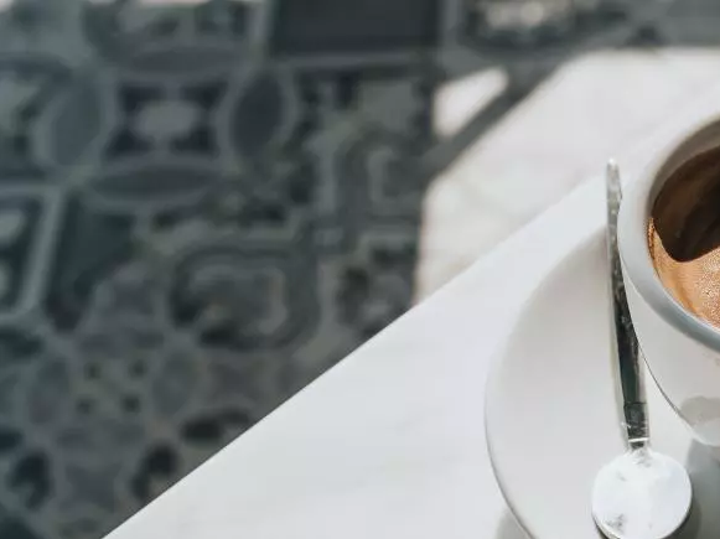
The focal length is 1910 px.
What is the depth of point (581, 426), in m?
0.445
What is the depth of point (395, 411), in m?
0.482
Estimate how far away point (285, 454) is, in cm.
47.6
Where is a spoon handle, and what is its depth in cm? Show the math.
Pixel: (623, 330)
Opposite edges: (609, 164), (633, 450)
Apparent size = √((633 − 609)² + (450 − 164)²) = 287 px
True size ≈ 6.6 cm
Depth = focal length × true size ÷ apparent size = 1910 × 6.6 ÷ 287 = 43.9 cm
